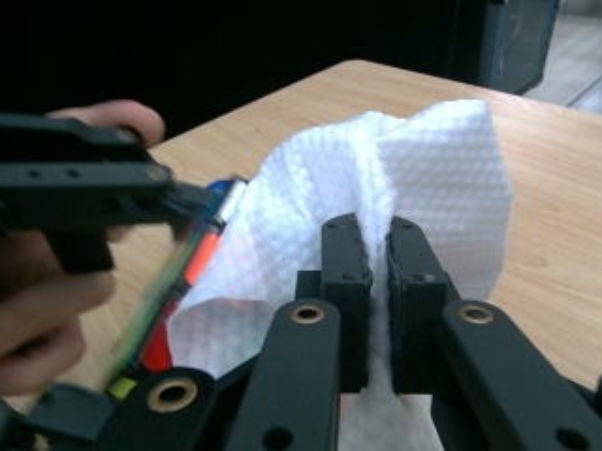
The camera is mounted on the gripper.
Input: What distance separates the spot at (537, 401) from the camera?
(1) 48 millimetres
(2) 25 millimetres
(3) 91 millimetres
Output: (1) 48 millimetres
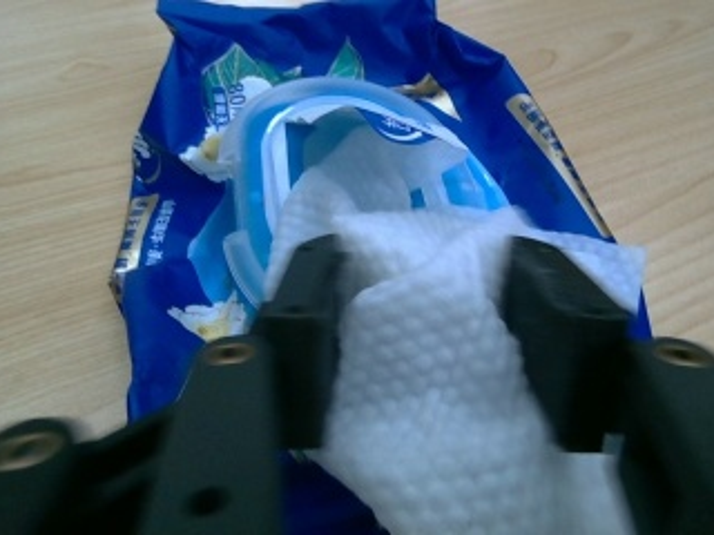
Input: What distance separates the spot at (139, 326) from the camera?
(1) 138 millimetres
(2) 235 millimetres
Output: (1) 138 millimetres
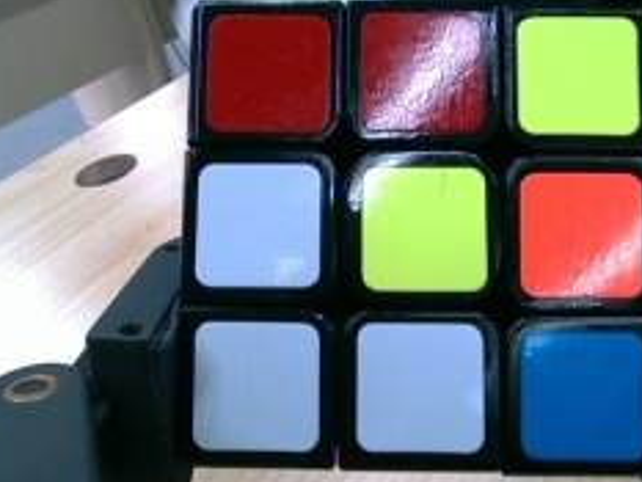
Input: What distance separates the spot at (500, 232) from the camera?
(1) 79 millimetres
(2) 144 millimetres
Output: (1) 79 millimetres
